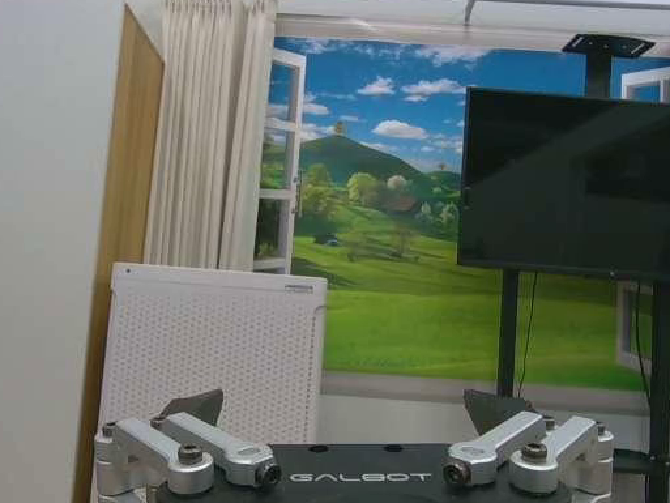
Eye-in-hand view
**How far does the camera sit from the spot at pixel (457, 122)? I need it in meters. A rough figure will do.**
1.93 m

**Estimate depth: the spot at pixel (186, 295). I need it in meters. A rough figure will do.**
1.32 m

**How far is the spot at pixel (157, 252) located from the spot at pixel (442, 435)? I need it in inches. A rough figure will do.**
46 in

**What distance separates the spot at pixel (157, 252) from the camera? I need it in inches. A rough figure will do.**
67 in

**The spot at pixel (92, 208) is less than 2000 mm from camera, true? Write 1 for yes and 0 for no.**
1

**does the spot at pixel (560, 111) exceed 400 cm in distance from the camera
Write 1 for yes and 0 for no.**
0

